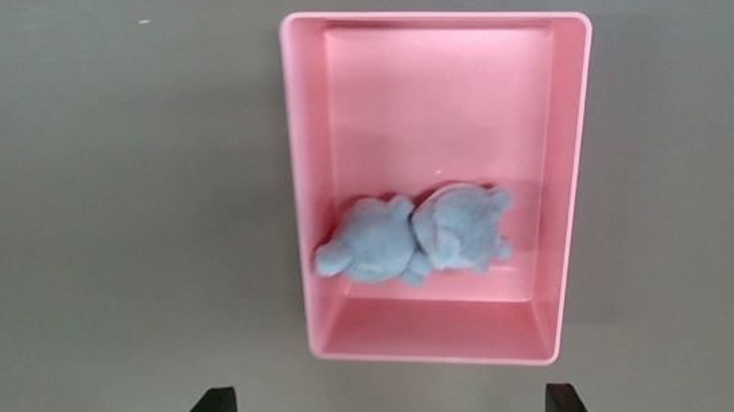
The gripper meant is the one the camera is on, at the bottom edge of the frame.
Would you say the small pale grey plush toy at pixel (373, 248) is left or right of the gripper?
Left.
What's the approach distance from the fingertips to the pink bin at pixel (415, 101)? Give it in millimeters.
~369 mm.
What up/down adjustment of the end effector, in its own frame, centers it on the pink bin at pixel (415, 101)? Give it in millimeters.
119 mm up.
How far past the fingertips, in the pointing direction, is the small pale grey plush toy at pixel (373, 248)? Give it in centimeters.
~34.0 cm.
